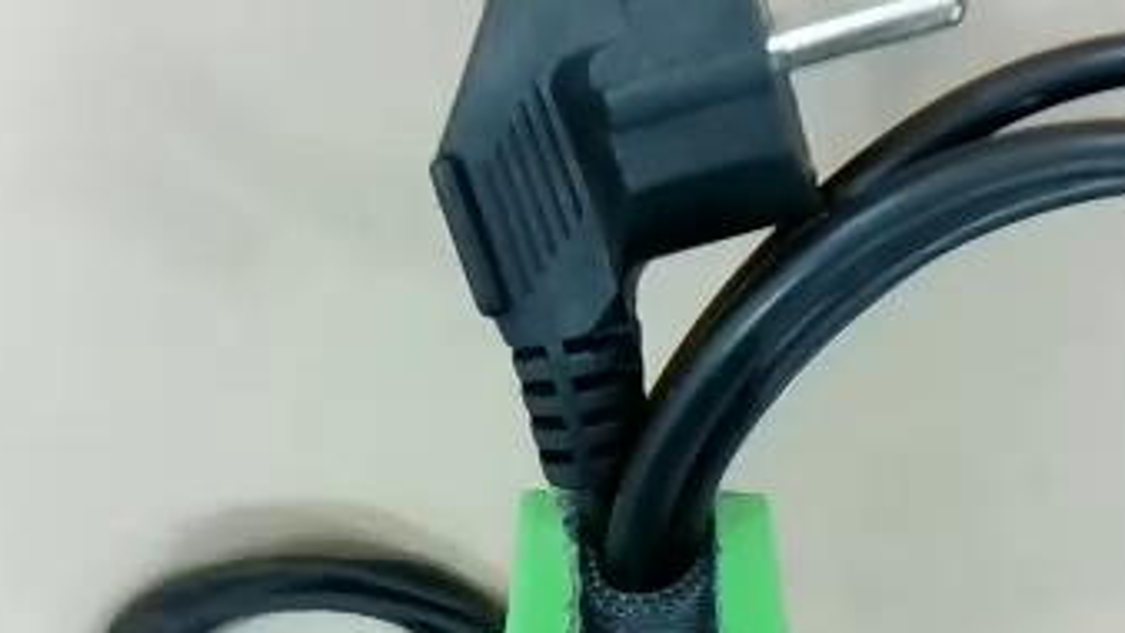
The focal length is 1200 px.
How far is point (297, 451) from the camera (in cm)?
28.5
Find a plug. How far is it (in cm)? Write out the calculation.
Pixel: (624, 131)
Endpoints: (476, 32), (747, 232)
Apparent size = sqrt((747 - 476)**2 + (232 - 32)**2) = 337 px
Physical size ~ 3.4 cm
Distance = focal length * physical size / apparent size = 1200 * 3.4 / 337 = 12.1 cm
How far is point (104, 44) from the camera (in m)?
0.239
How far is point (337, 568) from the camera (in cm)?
28.8
